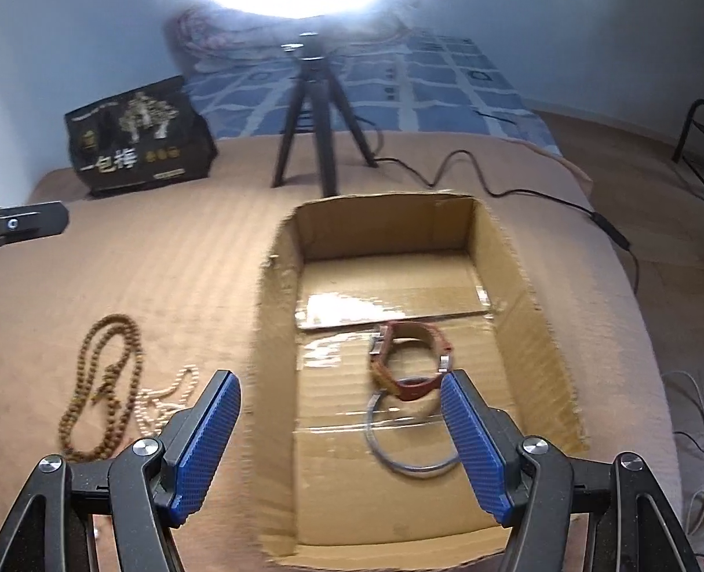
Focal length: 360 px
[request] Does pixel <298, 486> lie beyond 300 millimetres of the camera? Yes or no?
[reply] no
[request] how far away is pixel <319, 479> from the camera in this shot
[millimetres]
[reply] around 201 millimetres
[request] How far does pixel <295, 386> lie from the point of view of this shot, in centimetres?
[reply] around 24.5 centimetres
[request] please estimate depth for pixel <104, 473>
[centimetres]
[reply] around 6.2 centimetres
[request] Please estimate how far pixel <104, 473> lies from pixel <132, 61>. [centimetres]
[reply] around 110.6 centimetres
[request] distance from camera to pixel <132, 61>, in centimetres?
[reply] around 72.3 centimetres
